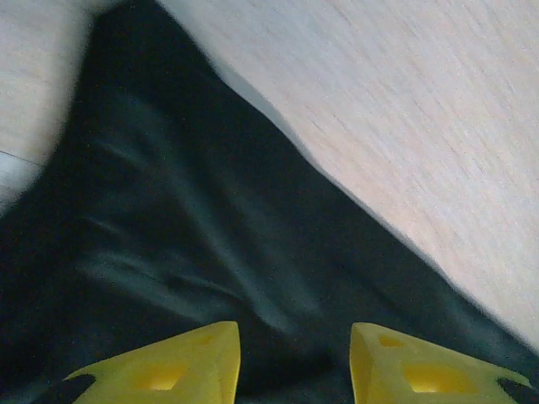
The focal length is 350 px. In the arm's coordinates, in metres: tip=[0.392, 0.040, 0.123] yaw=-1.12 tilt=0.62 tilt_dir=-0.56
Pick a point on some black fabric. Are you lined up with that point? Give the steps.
Black fabric: at (174, 216)
Where the gripper would land if it went straight down: (186, 246)
Error right in the image ≈ -0.005 m
Error up in the image ≈ 0.017 m
Image right, in the arm's axes = (cos(yaw), sin(yaw)) = (cos(-1.12), sin(-1.12)) = (0.436, -0.900)
Image up, in the arm's axes = (-sin(yaw), cos(yaw)) = (0.900, 0.436)
Move = error right × image right + error up × image up = -0.005 × (0.436, -0.900) + 0.017 × (0.900, 0.436) = (0.013, 0.012) m
Target = tip + move = (0.392, 0.040) + (0.013, 0.012) = (0.405, 0.052) m
Distance to move = √(0.013² + 0.012²) = 0.018 m
Lined up (within 0.02 m)? 0.018 < 0.02, so yes
